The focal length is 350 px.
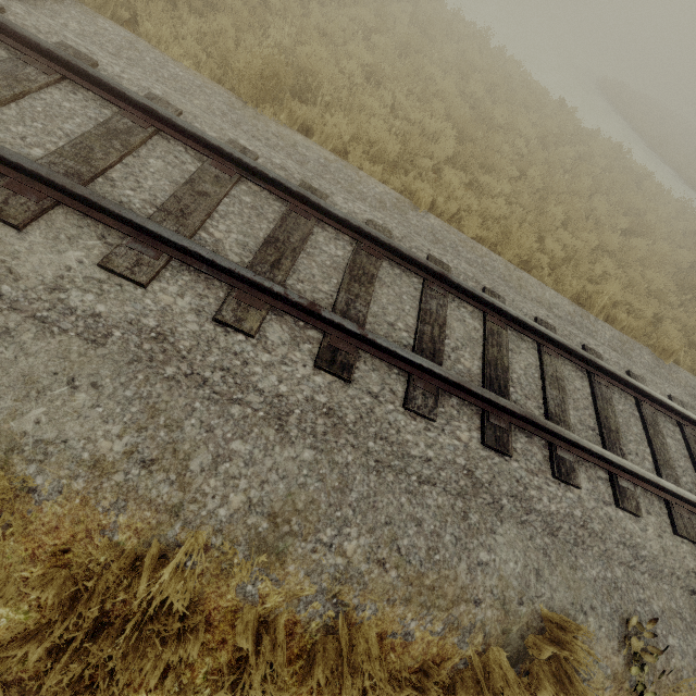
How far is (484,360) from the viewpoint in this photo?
14.2 feet

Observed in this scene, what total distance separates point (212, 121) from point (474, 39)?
15.7 meters

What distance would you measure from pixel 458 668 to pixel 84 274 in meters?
4.57

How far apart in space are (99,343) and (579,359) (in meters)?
5.91

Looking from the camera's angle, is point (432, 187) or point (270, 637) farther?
point (432, 187)

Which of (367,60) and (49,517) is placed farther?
(367,60)

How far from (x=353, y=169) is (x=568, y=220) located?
712 centimetres

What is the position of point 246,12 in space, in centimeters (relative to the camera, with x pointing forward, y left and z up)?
(631, 184, 609)

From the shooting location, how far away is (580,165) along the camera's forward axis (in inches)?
446

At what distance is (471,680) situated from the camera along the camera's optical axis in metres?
2.94

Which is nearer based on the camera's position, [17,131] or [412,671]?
[412,671]

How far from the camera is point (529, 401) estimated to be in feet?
14.4

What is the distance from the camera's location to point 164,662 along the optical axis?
2180mm

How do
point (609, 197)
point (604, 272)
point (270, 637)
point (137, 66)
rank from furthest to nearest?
1. point (609, 197)
2. point (604, 272)
3. point (137, 66)
4. point (270, 637)

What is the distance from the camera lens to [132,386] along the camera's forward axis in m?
2.71

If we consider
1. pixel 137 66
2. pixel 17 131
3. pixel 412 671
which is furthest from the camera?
pixel 137 66

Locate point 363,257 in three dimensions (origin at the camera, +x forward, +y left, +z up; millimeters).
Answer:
(4297, -195, 1121)

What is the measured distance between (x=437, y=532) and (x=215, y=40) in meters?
8.36

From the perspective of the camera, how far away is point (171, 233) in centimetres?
308

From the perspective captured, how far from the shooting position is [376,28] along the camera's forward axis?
9992 millimetres

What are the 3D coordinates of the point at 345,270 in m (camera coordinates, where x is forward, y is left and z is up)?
(4.07, 0.03, 0.91)
